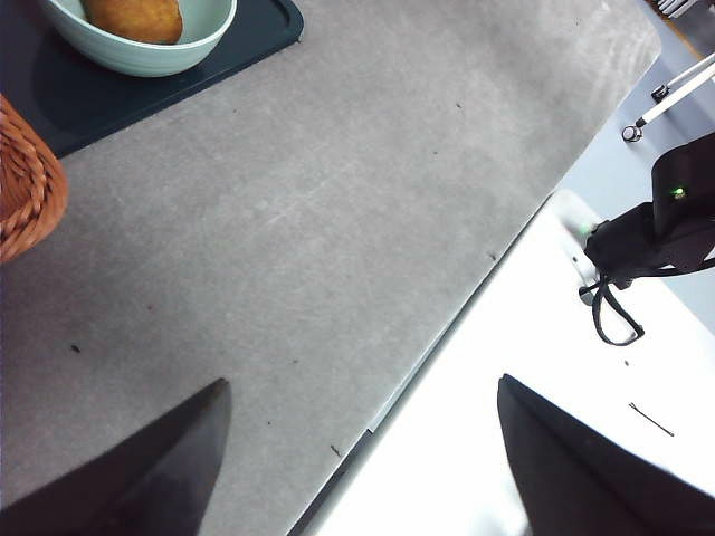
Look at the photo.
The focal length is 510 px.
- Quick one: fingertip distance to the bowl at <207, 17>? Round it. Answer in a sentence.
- The bowl at <207, 17> is located 33 cm from the end effector's fingertips.
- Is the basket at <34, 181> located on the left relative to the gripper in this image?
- yes
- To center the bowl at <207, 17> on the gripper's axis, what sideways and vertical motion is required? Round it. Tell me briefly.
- Move 11 cm to the left and 11 cm up.
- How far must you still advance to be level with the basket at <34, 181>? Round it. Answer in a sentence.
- In the pointing direction, the distance still to close between the jaws and the basket at <34, 181> is 13 cm.
